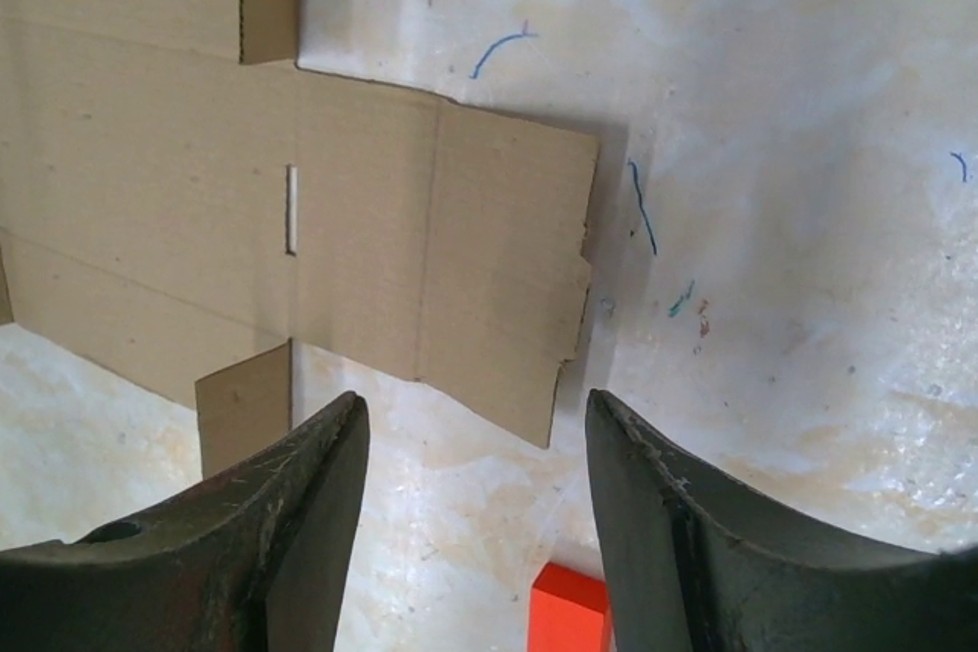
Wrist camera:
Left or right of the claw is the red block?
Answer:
Right.
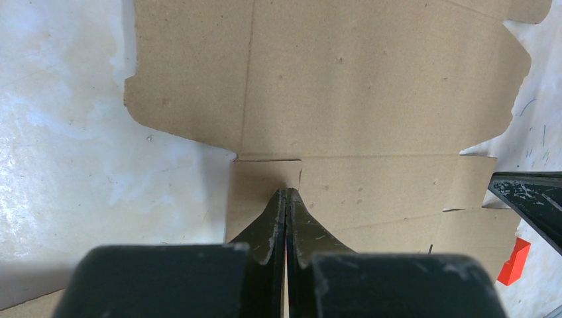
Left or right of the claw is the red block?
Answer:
Right.
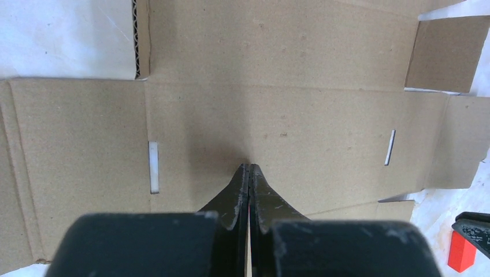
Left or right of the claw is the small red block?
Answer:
Right.
